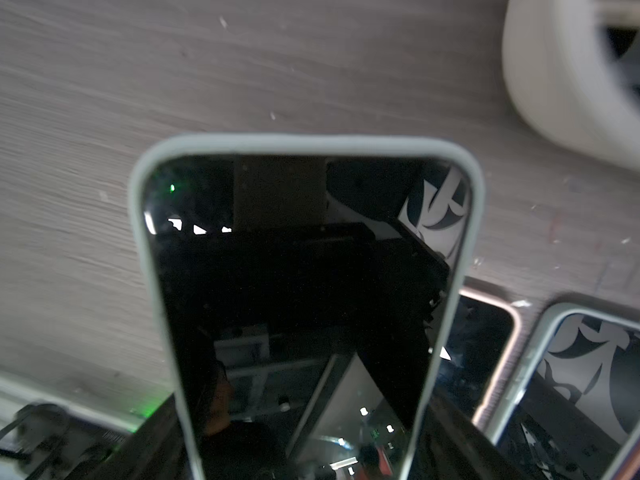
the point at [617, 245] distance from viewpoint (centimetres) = 16
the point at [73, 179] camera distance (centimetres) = 19
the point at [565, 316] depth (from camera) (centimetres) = 16
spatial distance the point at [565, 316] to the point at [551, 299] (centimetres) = 1
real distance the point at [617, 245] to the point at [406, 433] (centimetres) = 17
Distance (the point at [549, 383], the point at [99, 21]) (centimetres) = 36
